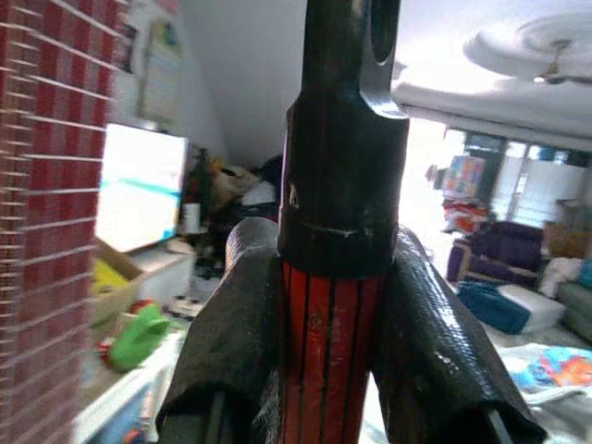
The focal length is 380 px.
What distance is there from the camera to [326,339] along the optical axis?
0.235ft

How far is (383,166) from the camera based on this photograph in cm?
6.2

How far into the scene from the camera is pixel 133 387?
35.47 inches

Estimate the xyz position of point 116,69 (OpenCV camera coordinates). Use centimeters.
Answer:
(-26.1, -21.7, 53.6)

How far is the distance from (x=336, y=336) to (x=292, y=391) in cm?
1.8

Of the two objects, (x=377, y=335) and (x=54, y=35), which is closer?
(x=377, y=335)

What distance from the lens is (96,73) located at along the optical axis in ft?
1.654

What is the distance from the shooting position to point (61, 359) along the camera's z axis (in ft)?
1.857

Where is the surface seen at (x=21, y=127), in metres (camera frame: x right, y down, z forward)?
(-0.314, -0.108, 0.426)

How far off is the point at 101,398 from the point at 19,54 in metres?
0.728

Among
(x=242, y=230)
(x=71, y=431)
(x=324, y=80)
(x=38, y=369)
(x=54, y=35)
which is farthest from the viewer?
(x=71, y=431)

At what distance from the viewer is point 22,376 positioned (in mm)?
501

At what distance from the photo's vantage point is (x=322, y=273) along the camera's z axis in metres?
0.067

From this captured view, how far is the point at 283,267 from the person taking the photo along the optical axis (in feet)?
0.238

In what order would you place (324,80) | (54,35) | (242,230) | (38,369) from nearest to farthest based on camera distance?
(324,80) → (242,230) → (54,35) → (38,369)

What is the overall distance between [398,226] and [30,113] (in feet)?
1.647

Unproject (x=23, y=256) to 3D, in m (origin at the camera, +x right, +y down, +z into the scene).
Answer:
(-0.339, 0.042, 0.463)

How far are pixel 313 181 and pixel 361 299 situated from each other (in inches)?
0.91

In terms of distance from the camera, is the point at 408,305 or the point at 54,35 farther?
the point at 54,35

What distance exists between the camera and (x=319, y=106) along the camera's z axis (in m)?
0.061

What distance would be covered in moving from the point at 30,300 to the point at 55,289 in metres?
0.039

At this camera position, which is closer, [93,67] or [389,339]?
[389,339]
